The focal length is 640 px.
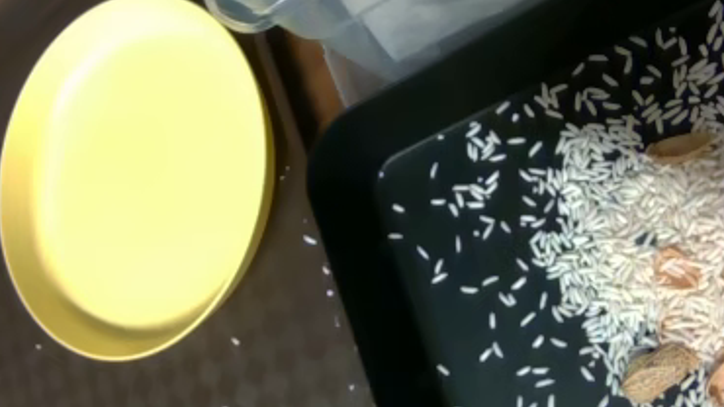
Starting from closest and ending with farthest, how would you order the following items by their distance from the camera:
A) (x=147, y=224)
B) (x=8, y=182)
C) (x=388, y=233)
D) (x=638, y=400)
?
(x=638, y=400) → (x=388, y=233) → (x=147, y=224) → (x=8, y=182)

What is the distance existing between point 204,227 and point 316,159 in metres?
0.092

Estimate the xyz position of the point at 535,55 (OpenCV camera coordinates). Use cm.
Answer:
(6.3, -5.3, 23.4)

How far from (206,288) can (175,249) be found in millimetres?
28

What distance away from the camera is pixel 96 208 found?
346mm

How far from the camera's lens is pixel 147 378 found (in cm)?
32.1

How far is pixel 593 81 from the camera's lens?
23.6 centimetres

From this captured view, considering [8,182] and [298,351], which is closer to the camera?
[298,351]

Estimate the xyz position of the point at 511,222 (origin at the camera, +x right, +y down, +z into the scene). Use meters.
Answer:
(0.058, 0.007, 0.244)

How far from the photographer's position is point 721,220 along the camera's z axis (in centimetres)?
21.0

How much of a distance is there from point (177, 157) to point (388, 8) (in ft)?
0.494

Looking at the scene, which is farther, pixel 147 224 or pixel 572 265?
pixel 147 224

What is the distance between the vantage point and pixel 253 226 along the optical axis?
28.2 cm

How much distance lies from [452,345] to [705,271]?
0.311 feet

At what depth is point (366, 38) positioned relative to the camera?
23.6cm

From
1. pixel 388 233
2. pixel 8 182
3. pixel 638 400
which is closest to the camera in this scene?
pixel 638 400

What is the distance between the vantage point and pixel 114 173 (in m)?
0.342

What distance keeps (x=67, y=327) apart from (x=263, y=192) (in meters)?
0.142

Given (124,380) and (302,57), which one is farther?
(124,380)

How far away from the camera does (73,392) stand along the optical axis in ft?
1.136

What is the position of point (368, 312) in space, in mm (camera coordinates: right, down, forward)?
(3, 43, 249)

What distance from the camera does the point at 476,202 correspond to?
0.252 m

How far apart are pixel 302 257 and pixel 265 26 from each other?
12.1cm
